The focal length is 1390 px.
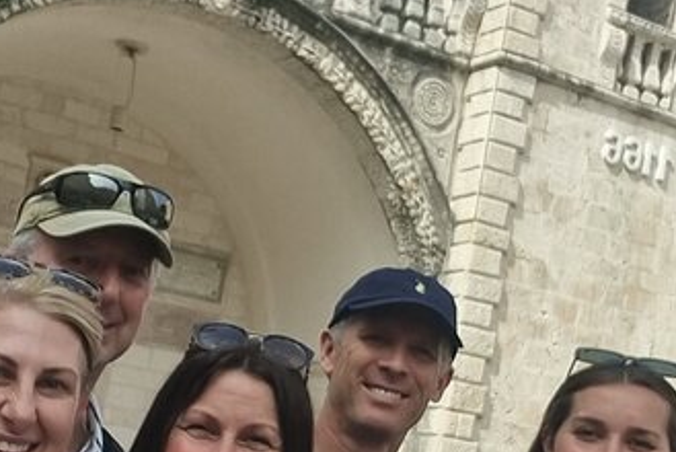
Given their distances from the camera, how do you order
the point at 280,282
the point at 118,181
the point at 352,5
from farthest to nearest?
the point at 280,282
the point at 352,5
the point at 118,181

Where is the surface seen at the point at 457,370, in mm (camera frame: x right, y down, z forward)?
(1026, 1246, 12052)

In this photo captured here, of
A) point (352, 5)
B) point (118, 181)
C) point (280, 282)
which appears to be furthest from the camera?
point (280, 282)

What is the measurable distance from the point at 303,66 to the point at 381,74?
0.74 m

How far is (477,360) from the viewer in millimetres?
12134

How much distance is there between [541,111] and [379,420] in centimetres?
954

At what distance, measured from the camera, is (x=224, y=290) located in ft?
49.0

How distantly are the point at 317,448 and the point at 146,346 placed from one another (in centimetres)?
1076

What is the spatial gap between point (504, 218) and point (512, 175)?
41 cm

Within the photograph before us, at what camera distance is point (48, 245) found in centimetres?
310

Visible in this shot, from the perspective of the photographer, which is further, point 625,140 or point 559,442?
point 625,140

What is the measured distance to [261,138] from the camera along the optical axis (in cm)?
1355

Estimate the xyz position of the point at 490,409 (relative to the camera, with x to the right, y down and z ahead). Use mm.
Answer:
(1333, 1610, 12282)

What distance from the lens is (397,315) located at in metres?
3.56

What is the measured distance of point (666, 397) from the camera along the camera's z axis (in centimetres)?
331

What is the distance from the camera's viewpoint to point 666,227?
13376mm

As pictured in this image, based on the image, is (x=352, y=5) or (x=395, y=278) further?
(x=352, y=5)

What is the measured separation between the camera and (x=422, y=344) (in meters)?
3.57

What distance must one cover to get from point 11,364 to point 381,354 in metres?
1.42

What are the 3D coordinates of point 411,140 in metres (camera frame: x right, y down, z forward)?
(0.66, -0.76, 12.41)

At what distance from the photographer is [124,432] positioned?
14.4 m

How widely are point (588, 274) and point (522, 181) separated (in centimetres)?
110

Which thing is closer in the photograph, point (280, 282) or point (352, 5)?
point (352, 5)
